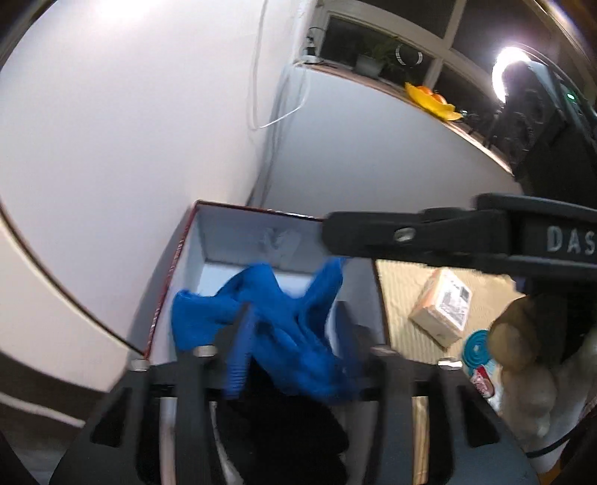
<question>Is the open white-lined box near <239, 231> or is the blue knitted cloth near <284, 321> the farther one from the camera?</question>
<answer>open white-lined box</answer>
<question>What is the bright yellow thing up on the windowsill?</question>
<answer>It is a yellow dish with what looks like fruit in it.</answer>
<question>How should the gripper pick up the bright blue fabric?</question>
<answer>Pinch a raised fold and lift gently.</answer>
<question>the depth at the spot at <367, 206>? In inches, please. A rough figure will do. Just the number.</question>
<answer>30</answer>
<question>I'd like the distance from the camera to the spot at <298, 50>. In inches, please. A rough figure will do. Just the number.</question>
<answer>19</answer>
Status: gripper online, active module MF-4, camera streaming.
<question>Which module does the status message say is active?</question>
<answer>The active module is MF-4.</answer>
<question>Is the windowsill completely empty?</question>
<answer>No, there are things on the windowsill, including a potted plant.</answer>
